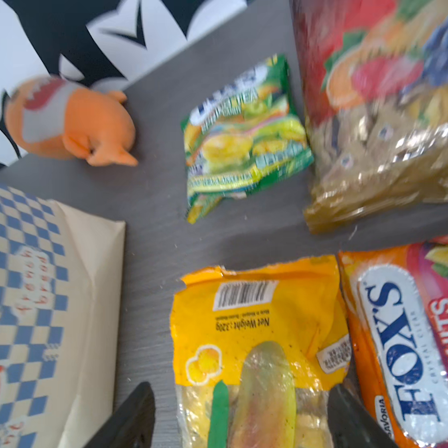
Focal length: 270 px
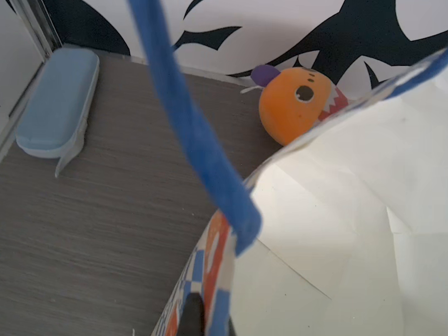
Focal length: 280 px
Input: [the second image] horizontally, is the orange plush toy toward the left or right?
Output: Right
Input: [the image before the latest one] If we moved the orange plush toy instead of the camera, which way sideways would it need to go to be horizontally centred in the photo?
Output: Right
